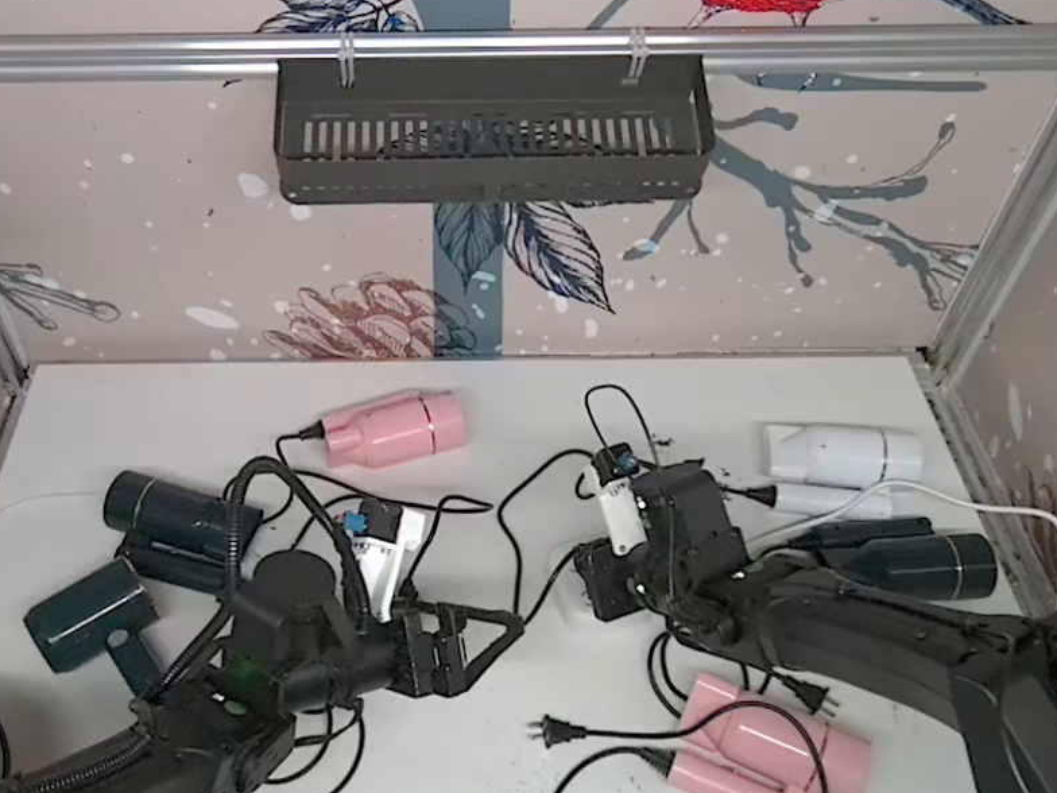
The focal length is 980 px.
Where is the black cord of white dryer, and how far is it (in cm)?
(658, 438), 115.8 cm
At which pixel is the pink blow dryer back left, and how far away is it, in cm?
(384, 432), 108.8 cm
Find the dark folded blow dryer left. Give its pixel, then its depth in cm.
(190, 538), 101.2 cm
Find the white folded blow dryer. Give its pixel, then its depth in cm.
(819, 468), 106.4 cm
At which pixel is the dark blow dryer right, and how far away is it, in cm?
(913, 560), 96.9 cm
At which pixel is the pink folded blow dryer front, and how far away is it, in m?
(769, 768), 0.862 m
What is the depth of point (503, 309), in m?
1.223
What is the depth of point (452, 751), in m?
0.911
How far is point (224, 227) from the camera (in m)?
1.130
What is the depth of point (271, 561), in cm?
67.7
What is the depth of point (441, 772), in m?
0.899
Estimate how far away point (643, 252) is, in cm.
116.2
